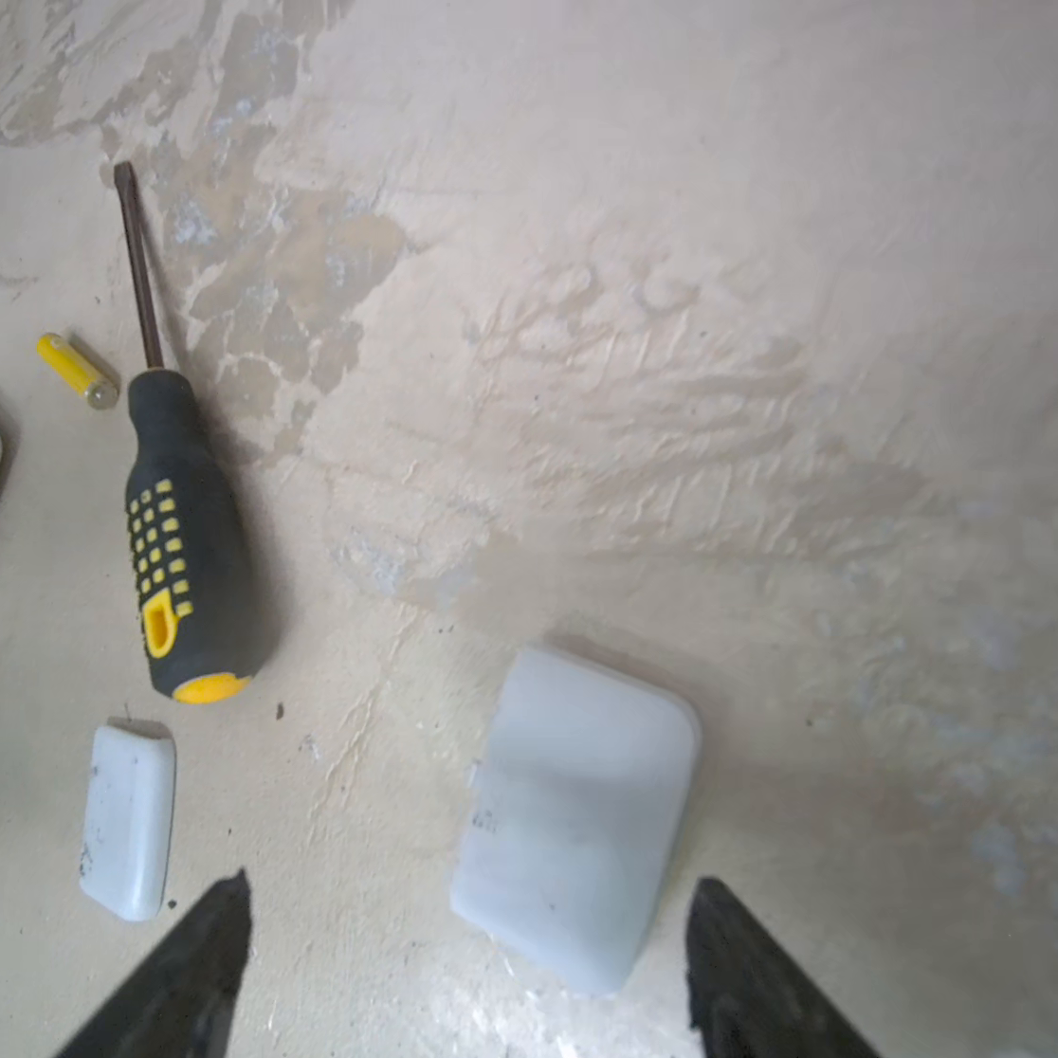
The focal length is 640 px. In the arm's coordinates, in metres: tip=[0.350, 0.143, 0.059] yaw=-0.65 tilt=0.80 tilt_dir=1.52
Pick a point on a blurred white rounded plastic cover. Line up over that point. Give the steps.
Blurred white rounded plastic cover: pixel (577, 827)
Going straight down, the gripper lands at: (543, 871)
Error right in the picture ≈ 0.007 m
Error up in the picture ≈ 0.008 m
Picture right, in the arm's axes = (cos(yaw), sin(yaw)) = (cos(-0.65), sin(-0.65)) = (0.796, -0.605)
Picture up, in the arm's axes = (-sin(yaw), cos(yaw)) = (0.605, 0.796)
Move = error right × picture right + error up × picture up = 0.007 × (0.796, -0.605) + 0.008 × (0.605, 0.796) = (0.010, 0.002) m
Target = tip + move = (0.350, 0.143) + (0.010, 0.002) = (0.360, 0.145) m
Distance to move = √(0.010² + 0.002²) = 0.010 m
Lined up before moving (within 0.02 m)? 0.010 < 0.02, so yes
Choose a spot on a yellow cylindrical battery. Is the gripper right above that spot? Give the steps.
Yellow cylindrical battery: pixel (77, 370)
Going straight down, the gripper lands at: (543, 871)
Error right in the picture ≈ -0.168 m
Error up in the picture ≈ 0.132 m
Picture right, in the arm's axes = (cos(yaw), sin(yaw)) = (cos(-0.65), sin(-0.65)) = (0.796, -0.605)
Picture up, in the arm's axes = (-sin(yaw), cos(yaw)) = (0.605, 0.796)
Move = error right × picture right + error up × picture up = -0.168 × (0.796, -0.605) + 0.132 × (0.605, 0.796) = (-0.054, 0.207) m
Target = tip + move = (0.350, 0.143) + (-0.054, 0.207) = (0.296, 0.350) m
Distance to move = √((-0.054)² + 0.207²) = 0.214 m
Lined up (within 0.02 m)? 0.214 ≥ 0.02, so no
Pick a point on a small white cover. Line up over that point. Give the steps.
Small white cover: pixel (129, 822)
Going straight down, the gripper lands at: (543, 871)
Error right in the picture ≈ -0.133 m
Error up in the picture ≈ -0.005 m (as if seen from straight overhead; perspective puts the point's pixel above the landing spot)
Picture right, in the arm's axes = (cos(yaw), sin(yaw)) = (cos(-0.65), sin(-0.65)) = (0.796, -0.605)
Picture up, in the arm's axes = (-sin(yaw), cos(yaw)) = (0.605, 0.796)
Move = error right × picture right + error up × picture up = -0.133 × (0.796, -0.605) + (-0.005) × (0.605, 0.796) = (-0.109, 0.076) m
Target = tip + move = (0.350, 0.143) + (-0.109, 0.076) = (0.241, 0.219) m
Distance to move = √((-0.109)² + 0.076²) = 0.133 m
Lined up before moving (within 0.02 m)? 0.133 ≥ 0.02, so no
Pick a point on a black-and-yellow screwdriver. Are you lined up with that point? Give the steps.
Black-and-yellow screwdriver: pixel (189, 531)
Going straight down, the gripper lands at: (543, 871)
Error right in the picture ≈ -0.090 m
Error up in the picture ≈ 0.069 m
Picture right, in the arm's axes = (cos(yaw), sin(yaw)) = (cos(-0.65), sin(-0.65)) = (0.796, -0.605)
Picture up, in the arm's axes = (-sin(yaw), cos(yaw)) = (0.605, 0.796)
Move = error right × picture right + error up × picture up = -0.090 × (0.796, -0.605) + 0.069 × (0.605, 0.796) = (-0.030, 0.109) m
Target = tip + move = (0.350, 0.143) + (-0.030, 0.109) = (0.320, 0.252) m
Distance to move = √((-0.030)² + 0.109²) = 0.113 m
Lined up (within 0.02 m)? 0.113 ≥ 0.02, so no
